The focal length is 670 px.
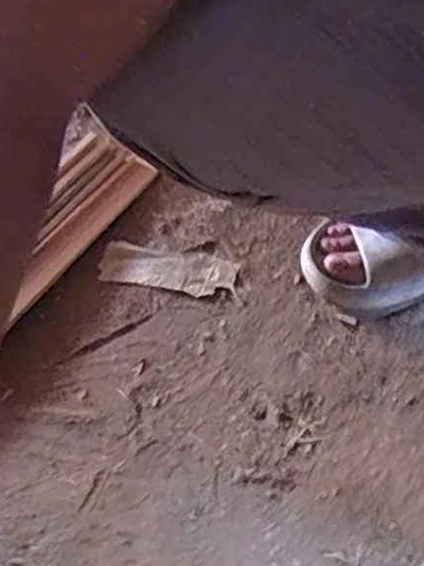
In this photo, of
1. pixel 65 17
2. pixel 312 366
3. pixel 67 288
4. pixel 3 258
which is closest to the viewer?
pixel 65 17

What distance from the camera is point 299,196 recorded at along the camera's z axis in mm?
436

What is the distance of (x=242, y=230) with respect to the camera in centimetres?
75.6

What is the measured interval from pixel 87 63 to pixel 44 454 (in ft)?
1.23

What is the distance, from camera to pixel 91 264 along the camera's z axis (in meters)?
0.73

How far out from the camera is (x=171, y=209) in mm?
785

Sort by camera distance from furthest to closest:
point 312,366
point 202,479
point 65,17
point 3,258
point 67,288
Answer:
point 67,288 → point 312,366 → point 202,479 → point 3,258 → point 65,17

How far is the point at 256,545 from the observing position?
542 millimetres

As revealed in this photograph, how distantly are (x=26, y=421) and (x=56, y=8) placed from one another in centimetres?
40.0

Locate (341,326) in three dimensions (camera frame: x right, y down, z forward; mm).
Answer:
(130, 43, 671)

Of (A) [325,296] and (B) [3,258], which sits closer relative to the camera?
(B) [3,258]

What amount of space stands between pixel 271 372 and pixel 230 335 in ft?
0.20

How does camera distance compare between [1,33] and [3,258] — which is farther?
[3,258]

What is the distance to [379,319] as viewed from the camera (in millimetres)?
673

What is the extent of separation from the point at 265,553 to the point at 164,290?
0.960 ft

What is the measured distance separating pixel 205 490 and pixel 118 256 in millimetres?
282

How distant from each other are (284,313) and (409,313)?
0.13 metres

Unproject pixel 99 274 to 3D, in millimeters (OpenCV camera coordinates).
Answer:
(-121, -9, 723)

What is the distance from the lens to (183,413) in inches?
24.59

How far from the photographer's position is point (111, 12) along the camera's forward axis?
351 mm

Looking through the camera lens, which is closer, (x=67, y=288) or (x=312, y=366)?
(x=312, y=366)

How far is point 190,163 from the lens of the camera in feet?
1.38

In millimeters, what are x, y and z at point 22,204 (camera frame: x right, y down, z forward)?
(-110, -45, 397)
